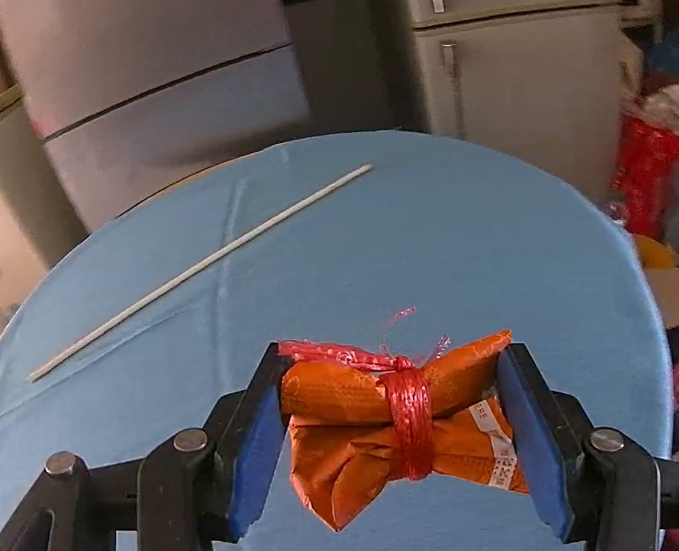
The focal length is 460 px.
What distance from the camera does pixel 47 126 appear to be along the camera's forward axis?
2.514ft

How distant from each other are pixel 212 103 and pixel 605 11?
0.884 m

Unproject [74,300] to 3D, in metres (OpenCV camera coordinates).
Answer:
(-0.398, 0.045, 0.598)

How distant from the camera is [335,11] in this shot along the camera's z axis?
1.304 metres

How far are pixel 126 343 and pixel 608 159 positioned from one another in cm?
115.6

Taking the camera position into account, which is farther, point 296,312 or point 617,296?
point 296,312

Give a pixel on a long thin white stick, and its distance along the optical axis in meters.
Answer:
(198,267), 0.569 meters

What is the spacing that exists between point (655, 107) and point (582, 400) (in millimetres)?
1041

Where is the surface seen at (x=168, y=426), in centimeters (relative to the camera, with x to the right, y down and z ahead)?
(-16.4, 14.4, 39.3)

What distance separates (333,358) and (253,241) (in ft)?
1.610

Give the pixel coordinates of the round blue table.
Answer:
(321, 262)

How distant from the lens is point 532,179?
0.532m

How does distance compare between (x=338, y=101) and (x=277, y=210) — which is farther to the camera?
(x=338, y=101)

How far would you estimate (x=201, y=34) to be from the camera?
28.13 inches

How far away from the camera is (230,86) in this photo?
0.791m

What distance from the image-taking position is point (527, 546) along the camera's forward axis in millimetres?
241

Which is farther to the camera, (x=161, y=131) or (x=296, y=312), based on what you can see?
(x=161, y=131)

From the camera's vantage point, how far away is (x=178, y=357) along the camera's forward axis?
18.08 inches

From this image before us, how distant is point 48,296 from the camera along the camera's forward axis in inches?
24.85
